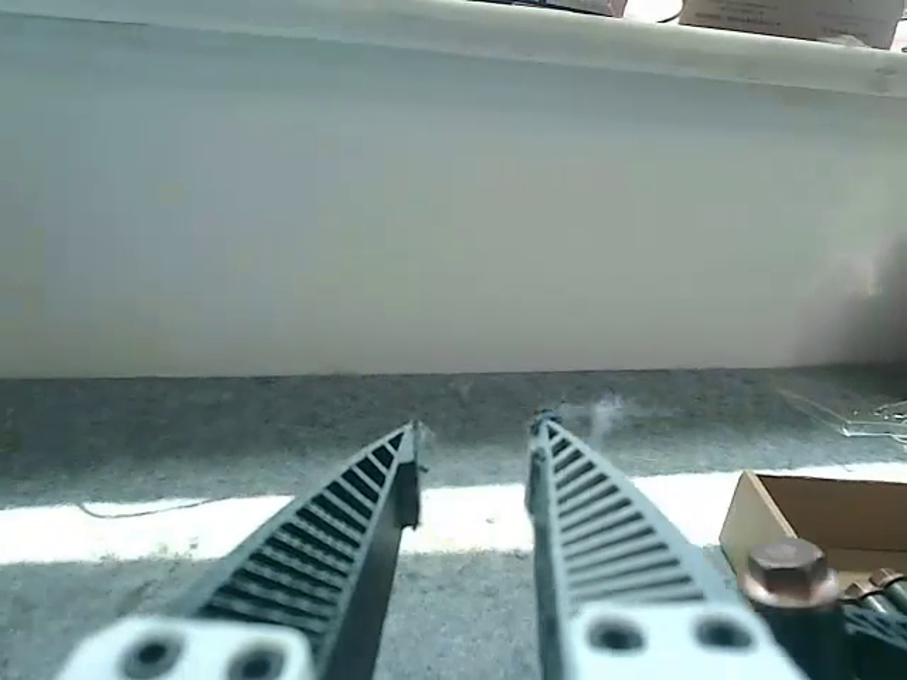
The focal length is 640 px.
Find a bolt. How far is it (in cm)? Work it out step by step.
Position in the image: (791, 565)
Edges: (788, 539), (788, 592)
Apparent size = 592 − 539 = 53 px
Real size ≈ 1.2 cm
Depth = focal length × real size ÷ apparent size = 640 × 1.2 ÷ 53 = 14.5 cm
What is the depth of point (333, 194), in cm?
44.5
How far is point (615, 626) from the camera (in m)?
0.078
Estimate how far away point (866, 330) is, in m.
0.589
